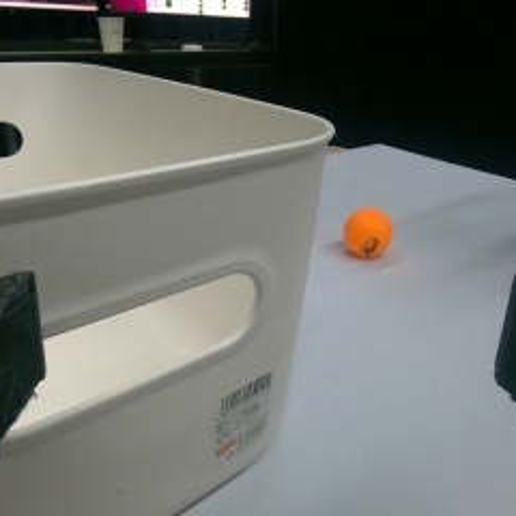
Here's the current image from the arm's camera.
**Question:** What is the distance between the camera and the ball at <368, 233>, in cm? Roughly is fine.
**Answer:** About 39 centimeters

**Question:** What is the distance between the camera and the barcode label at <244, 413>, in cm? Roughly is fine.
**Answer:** About 19 centimeters

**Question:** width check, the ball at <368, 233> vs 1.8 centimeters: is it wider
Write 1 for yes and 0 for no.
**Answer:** 1

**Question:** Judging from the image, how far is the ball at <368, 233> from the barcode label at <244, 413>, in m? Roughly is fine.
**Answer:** About 0.24 meters

